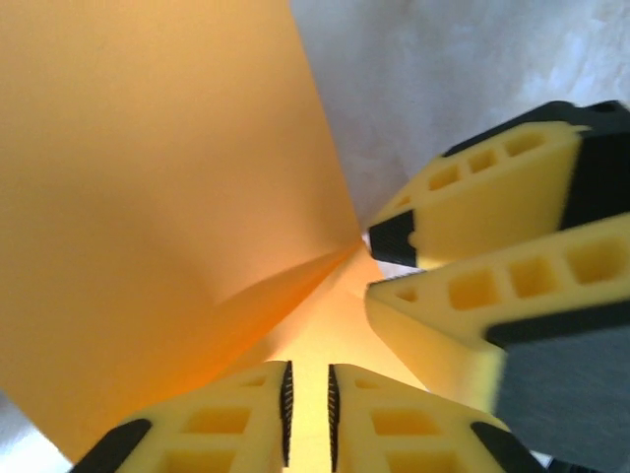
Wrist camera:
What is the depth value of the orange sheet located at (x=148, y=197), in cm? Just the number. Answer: 9.3
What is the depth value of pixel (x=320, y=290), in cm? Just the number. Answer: 13.1
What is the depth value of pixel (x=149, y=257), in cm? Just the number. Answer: 9.6
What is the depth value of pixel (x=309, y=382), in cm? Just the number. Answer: 13.6
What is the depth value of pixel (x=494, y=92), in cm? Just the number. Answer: 16.9
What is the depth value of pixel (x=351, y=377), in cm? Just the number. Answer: 8.1
